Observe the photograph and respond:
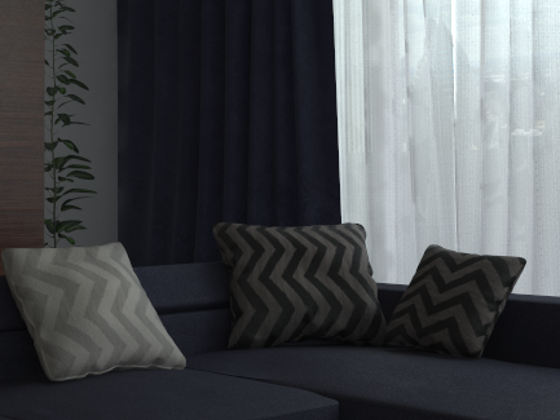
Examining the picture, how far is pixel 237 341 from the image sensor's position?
3.99 metres

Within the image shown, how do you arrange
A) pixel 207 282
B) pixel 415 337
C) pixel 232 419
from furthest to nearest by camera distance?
1. pixel 207 282
2. pixel 415 337
3. pixel 232 419

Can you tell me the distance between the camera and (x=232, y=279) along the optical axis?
4.11m

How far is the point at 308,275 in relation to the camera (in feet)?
13.4

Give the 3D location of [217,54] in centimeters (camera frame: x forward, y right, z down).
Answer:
(570, -31, -78)

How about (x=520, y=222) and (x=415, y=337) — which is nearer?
(x=415, y=337)

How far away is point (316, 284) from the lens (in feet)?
13.4

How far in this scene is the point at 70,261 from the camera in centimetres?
351

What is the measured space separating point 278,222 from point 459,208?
98cm

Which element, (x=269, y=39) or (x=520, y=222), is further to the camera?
(x=269, y=39)

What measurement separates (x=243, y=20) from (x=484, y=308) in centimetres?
232

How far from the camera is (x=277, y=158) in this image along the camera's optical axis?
212 inches

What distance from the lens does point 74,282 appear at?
3.44 m

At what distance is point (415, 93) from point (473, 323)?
143 centimetres

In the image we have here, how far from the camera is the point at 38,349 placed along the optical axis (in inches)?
131

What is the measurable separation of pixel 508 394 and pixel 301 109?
238 centimetres

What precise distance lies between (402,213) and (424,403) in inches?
77.0

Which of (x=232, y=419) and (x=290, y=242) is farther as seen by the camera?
(x=290, y=242)

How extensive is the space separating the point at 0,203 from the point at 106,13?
6.43 feet

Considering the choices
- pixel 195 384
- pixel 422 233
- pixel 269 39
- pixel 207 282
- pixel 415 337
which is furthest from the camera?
pixel 269 39

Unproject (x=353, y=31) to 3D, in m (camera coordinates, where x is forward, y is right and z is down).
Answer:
(5.16, 0.33, -0.81)

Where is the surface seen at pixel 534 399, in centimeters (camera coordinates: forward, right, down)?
(308, 66, 49)

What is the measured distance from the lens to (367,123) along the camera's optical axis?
16.6 ft
